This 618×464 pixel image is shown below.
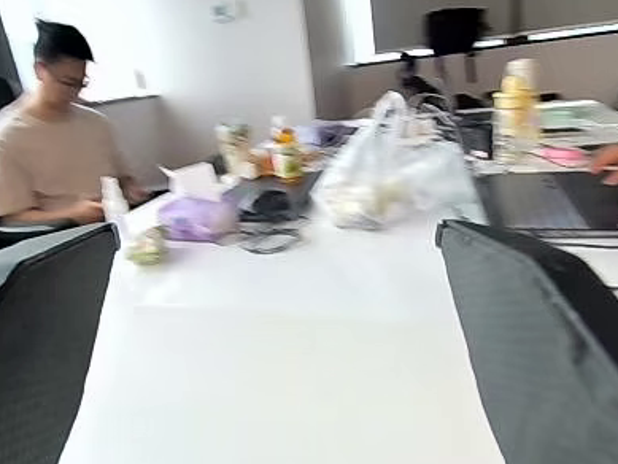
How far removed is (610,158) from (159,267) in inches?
27.55

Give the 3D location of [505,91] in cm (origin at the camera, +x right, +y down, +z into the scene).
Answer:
(34.3, -24.6, 85.0)

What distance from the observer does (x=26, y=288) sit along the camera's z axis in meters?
0.068

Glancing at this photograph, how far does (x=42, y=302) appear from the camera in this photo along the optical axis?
0.071 metres

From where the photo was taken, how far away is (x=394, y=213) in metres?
0.800

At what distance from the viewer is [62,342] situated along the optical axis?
3.01 inches

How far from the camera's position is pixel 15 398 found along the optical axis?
6.6cm

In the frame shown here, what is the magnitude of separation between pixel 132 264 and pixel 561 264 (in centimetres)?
86.1

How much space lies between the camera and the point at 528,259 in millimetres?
76

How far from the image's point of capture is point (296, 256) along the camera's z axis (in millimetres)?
767

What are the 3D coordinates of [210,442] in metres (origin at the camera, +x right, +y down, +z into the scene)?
(-0.083, 0.175, 0.410)

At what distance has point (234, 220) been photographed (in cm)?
83.1

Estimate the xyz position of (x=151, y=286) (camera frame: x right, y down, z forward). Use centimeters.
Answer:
(-24.7, 8.6, 74.9)

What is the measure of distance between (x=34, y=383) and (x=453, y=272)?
7.8cm

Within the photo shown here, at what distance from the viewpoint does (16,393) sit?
0.218ft
